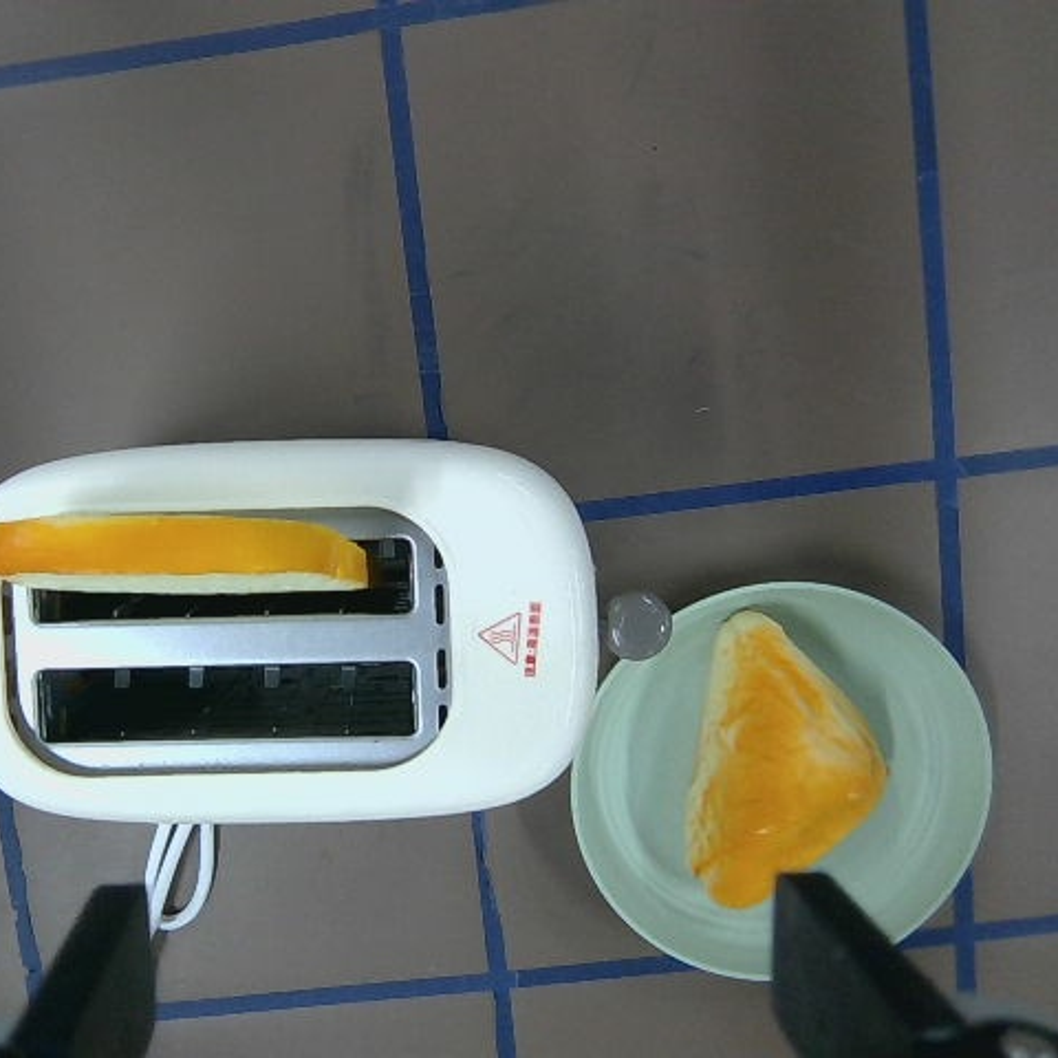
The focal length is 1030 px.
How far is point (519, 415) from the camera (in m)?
0.495
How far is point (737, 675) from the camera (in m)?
0.473
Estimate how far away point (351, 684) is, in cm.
37.0
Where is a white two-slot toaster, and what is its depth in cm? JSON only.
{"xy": [430, 693], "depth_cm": 34.7}
